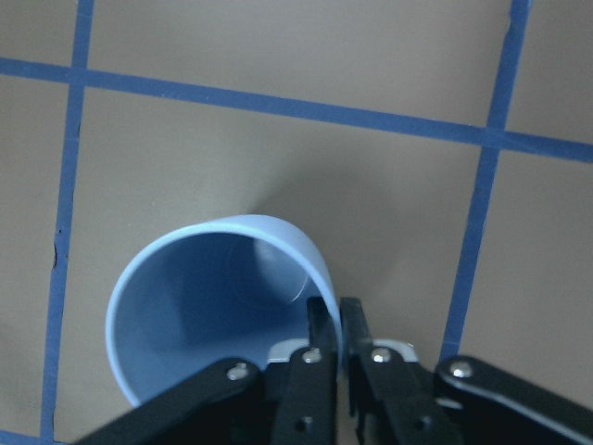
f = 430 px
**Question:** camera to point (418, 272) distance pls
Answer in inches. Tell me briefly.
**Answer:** Estimated at 9.6 inches.

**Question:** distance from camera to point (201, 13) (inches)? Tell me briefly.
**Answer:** Close to 9.5 inches.

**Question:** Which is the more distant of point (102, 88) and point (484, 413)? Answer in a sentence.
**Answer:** Point (102, 88) sits farther back.

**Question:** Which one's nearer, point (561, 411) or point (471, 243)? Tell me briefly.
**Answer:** Should be point (561, 411).

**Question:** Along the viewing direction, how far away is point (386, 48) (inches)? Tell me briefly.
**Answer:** Close to 9.1 inches.

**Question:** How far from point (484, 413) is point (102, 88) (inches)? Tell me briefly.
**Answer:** Best guess: 9.8 inches.

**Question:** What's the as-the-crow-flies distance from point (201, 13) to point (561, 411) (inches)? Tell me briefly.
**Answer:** Close to 9.5 inches.

